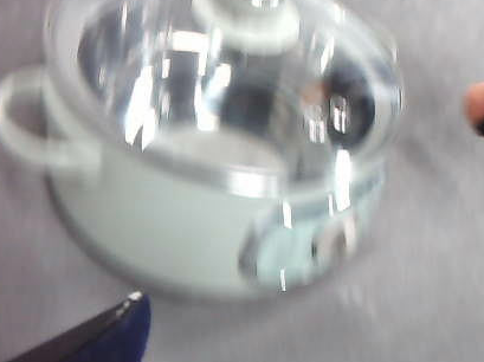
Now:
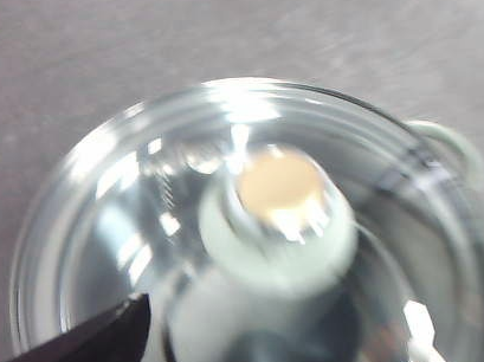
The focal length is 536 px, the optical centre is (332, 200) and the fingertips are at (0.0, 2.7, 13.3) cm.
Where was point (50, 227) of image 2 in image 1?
[81, 6]
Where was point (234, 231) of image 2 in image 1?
[219, 1]
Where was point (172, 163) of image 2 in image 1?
out of view
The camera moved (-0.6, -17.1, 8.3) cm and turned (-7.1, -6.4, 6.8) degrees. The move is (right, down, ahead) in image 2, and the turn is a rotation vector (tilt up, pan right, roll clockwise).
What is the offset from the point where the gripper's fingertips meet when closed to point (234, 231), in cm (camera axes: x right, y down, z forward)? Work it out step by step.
Same point in image 1: (219, 1)
Lens distortion: small
Corrected for the turn = (219, 1) rotated by (7.1, 6.4, -6.8) degrees = (249, -61)
Disparity in y = -61 - 231 = -292 px
Pixels from centre = -61 - 200 = -261 px
Depth = (focal length * move down - pixels from centre * move ahead) / disparity = (536 * (-17.1) - (-261) * 8.3) / (-292) = (-9165.6 - (-2166.3)) / (-292) = -6999.3 / (-292) = 24.0 cm
Right of the camera = (x - centre x) * depth / focal length = (234 - 332) * 24.0 / 536 = -4.4 cm
Down from the camera = (y - centre y) * depth / focal length = (231 - 200) * 24.0 / 536 = 1.4 cm
From the fingertips = (right, down, depth) - fingertips = (-4.4, 1.4, 24.0) - (0.0, 2.7, 13.3) = (-4.4, -1.3, 10.7) cm
Between the fingers? no
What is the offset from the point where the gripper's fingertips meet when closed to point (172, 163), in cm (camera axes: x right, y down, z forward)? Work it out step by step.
Same point in image 1: out of view, so can't triangulate
Depth by eye: about 31.1 cm
Right of the camera = (x - centre x) * depth / focal length = (172 - 332) * 31.1 / 536 = -9.3 cm
Down from the camera = (y - centre y) * depth / focal length = (163 - 200) * 31.1 / 536 = -2.1 cm
From the fingertips = (right, down, depth) - fingertips = (-9.3, -2.1, 31.1) - (0.0, 2.7, 13.3) = (-9.3, -4.8, 17.8) cm
Between the fingers? no
